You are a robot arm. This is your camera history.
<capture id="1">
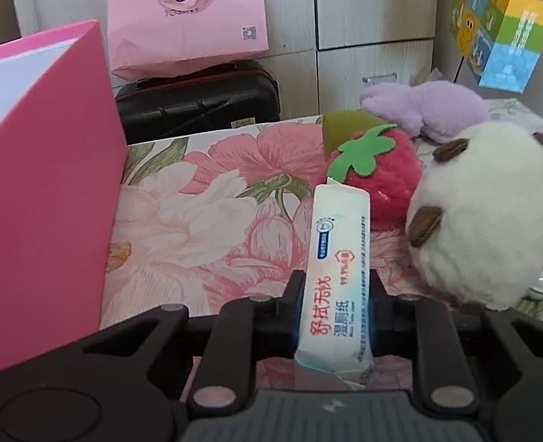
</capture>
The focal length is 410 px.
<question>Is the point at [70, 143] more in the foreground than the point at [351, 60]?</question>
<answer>Yes</answer>
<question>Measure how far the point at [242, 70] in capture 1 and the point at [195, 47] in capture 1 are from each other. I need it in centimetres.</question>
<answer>About 12.2 centimetres apart.</answer>
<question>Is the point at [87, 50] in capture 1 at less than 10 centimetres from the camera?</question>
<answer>No</answer>
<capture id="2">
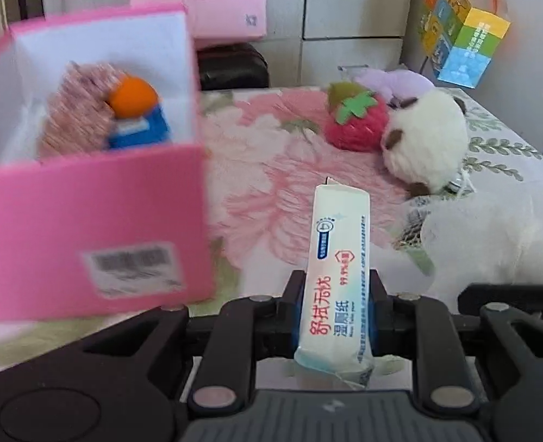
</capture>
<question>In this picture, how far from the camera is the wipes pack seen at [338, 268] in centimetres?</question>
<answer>Around 13.3 centimetres.</answer>
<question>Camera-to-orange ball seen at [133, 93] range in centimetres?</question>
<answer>Looks like 33.3 centimetres.</answer>
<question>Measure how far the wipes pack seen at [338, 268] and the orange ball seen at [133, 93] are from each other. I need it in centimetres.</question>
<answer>27.8 centimetres or so.</answer>
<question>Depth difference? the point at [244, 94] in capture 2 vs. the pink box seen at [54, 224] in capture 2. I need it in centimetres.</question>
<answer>Something like 27.9 centimetres.</answer>
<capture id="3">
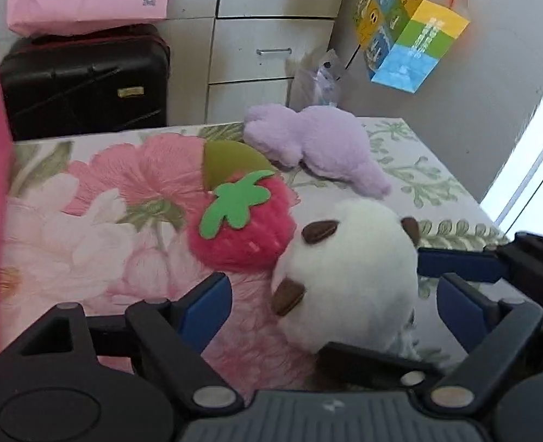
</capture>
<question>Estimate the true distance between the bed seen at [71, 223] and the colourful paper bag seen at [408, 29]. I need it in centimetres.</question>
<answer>~60.8 centimetres</answer>
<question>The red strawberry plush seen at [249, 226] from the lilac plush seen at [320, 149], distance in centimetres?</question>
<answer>roughly 10.6 centimetres</answer>
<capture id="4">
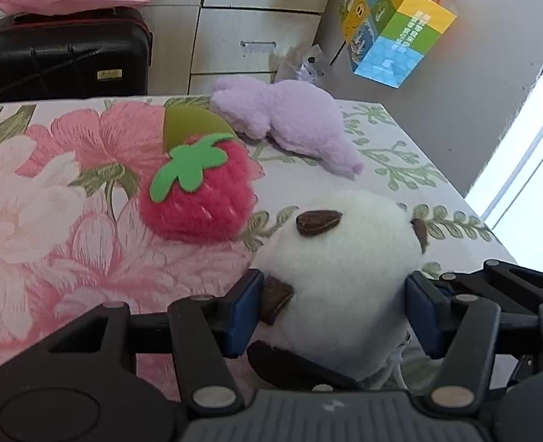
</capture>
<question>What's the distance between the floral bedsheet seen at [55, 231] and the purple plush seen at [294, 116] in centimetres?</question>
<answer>Estimated: 17.6 centimetres.</answer>
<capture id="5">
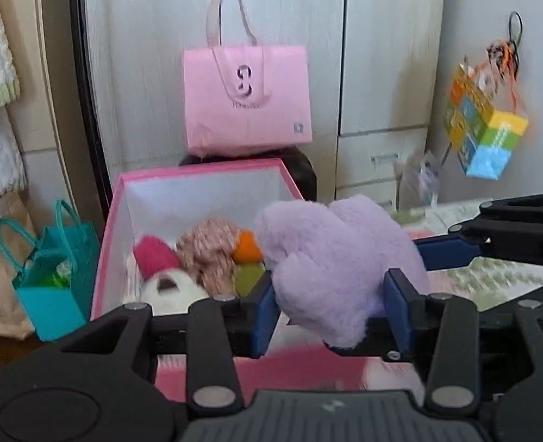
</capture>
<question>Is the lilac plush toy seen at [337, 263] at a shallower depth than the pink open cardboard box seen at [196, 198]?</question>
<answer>Yes</answer>
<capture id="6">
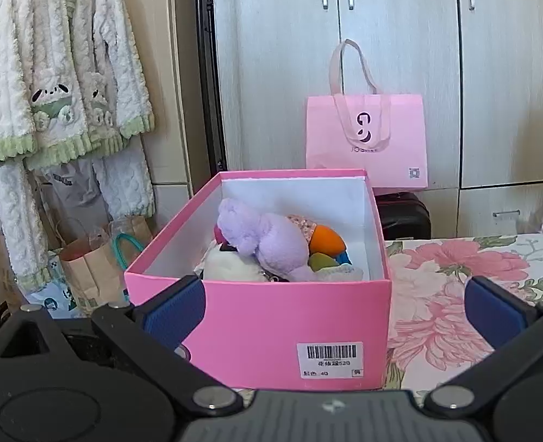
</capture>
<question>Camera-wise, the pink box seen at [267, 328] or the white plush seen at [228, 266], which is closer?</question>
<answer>Closer: the pink box</answer>
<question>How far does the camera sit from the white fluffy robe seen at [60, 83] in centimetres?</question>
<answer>It's roughly 87.2 centimetres from the lens.</answer>
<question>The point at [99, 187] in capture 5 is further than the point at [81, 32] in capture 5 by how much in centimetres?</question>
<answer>22.5 centimetres behind.</answer>
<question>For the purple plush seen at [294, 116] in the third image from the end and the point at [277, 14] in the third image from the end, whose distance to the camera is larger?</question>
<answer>the point at [277, 14] in the third image from the end</answer>
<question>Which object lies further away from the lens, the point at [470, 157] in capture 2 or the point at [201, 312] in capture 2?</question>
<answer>The point at [470, 157] in capture 2 is farther.</answer>
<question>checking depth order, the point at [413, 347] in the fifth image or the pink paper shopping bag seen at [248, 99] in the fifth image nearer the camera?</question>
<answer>The point at [413, 347] in the fifth image is closer.</answer>
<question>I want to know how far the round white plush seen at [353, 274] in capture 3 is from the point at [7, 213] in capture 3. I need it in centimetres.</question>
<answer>That's roughly 22.6 centimetres.</answer>
